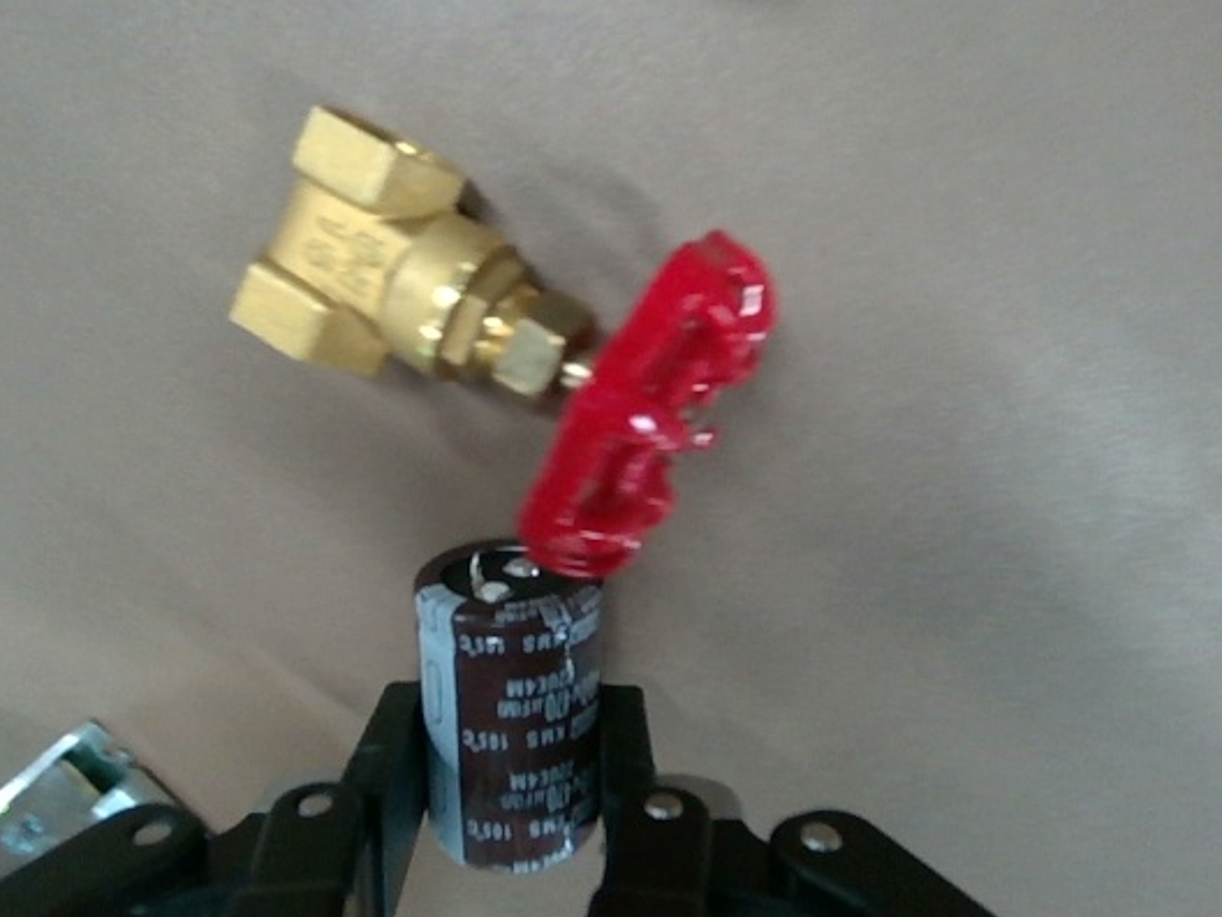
Query: How long is the electrolytic capacitor near (x=508, y=705), measured along its longest visible side?
A) 16 cm
B) 5 cm
C) 9 cm
D) 28 cm
Result: B) 5 cm
Query: how wide would u say the electrolytic capacitor near (x=508, y=705) is
Result: 3 cm
Query: What distance separates the brass valve near (x=517, y=360) from the camera?
A) 6 cm
B) 13 cm
Result: B) 13 cm
